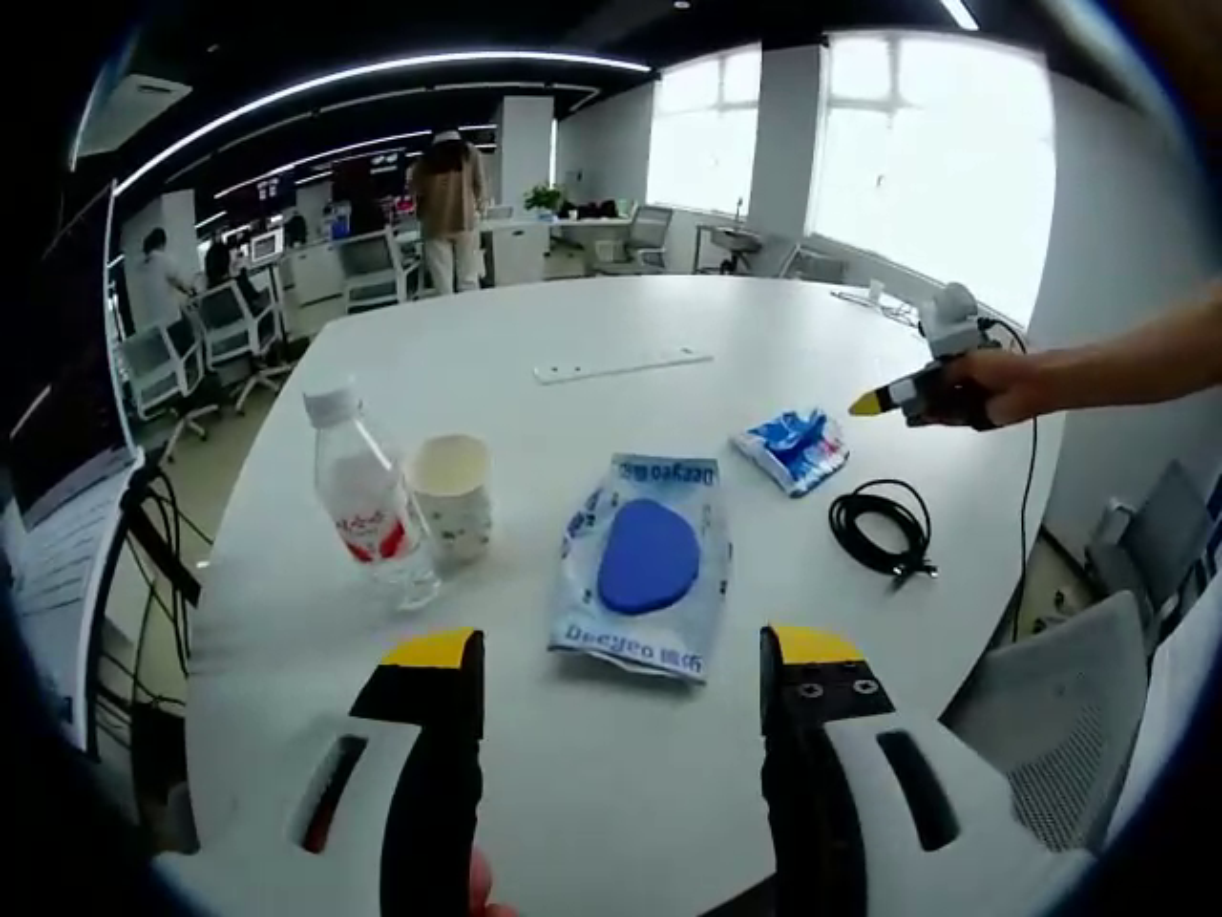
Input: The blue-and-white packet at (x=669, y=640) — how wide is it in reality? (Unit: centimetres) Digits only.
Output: 13
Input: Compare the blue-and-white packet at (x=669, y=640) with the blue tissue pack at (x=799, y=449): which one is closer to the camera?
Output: blue-and-white packet
